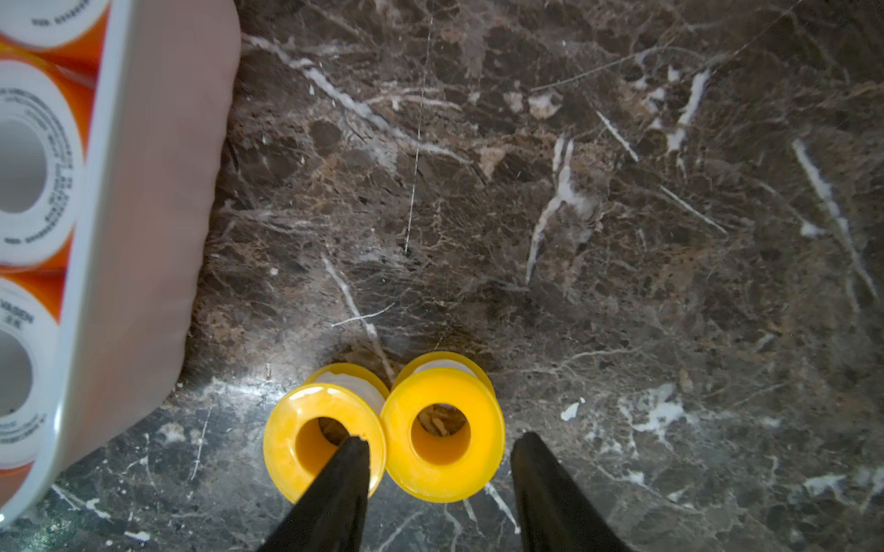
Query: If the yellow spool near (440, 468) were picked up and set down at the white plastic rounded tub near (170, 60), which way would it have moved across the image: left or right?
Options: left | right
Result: left
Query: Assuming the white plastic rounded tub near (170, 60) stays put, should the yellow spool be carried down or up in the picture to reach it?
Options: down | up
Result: up
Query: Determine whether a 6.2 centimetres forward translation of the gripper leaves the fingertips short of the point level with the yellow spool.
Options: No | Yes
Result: No
